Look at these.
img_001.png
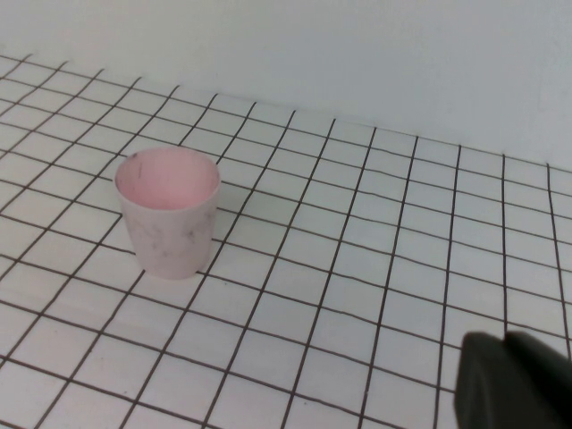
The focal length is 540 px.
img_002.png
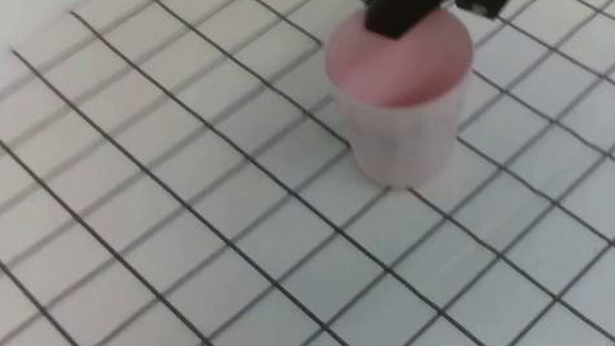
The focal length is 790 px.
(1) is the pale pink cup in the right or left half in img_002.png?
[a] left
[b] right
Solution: b
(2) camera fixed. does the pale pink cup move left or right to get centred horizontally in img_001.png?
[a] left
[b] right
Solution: b
